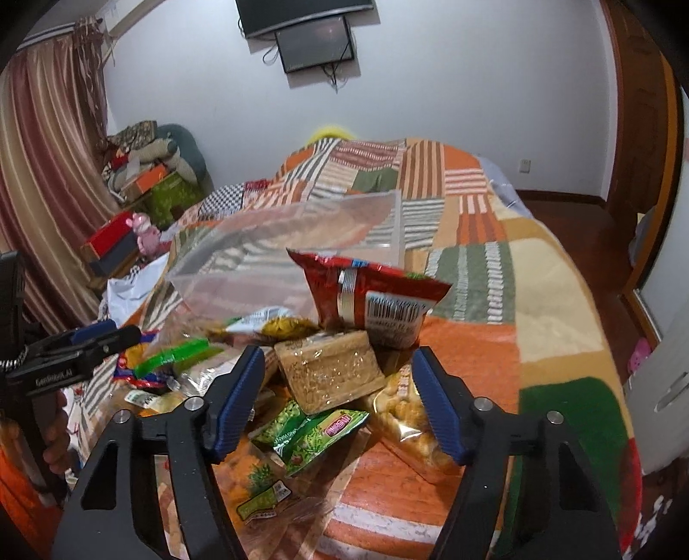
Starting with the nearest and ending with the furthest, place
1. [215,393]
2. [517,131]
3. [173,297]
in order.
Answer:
[215,393], [173,297], [517,131]

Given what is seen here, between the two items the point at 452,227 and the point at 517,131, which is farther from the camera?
the point at 517,131

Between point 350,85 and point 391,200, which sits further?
point 350,85

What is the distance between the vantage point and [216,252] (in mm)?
406

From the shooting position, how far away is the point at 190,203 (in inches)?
59.54

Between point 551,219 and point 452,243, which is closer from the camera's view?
point 452,243

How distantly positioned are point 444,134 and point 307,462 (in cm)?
167.1

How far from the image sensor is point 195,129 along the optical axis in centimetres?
139.1

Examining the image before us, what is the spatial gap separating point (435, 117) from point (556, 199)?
1.098m

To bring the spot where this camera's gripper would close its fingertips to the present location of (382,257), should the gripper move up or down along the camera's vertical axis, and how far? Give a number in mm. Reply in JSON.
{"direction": "up", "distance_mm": 71}

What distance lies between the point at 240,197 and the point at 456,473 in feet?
3.717

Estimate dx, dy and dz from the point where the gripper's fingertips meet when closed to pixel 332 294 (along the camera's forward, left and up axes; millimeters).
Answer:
(28, 4, 31)

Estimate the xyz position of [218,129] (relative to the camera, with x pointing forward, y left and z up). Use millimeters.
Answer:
(1397, 772, 1019)

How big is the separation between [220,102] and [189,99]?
254mm

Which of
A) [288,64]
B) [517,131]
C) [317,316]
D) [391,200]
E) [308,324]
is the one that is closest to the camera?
[308,324]

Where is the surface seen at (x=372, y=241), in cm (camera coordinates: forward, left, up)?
(35.0, -4.8, 5.9)

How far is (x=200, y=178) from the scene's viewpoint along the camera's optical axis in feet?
4.919

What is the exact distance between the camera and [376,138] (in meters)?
1.388

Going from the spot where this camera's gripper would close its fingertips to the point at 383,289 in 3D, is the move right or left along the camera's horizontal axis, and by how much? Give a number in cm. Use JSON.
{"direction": "right", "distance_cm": 2.4}

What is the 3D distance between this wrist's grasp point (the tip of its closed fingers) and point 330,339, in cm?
2.8

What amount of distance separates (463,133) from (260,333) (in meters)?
1.639

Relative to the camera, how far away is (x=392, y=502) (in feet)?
0.374

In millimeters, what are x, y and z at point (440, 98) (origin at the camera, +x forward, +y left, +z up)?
(1147, -586, 1057)

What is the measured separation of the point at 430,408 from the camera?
0.270 feet

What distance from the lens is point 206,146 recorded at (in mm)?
1480

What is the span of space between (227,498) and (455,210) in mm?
538

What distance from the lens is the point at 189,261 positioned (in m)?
0.293
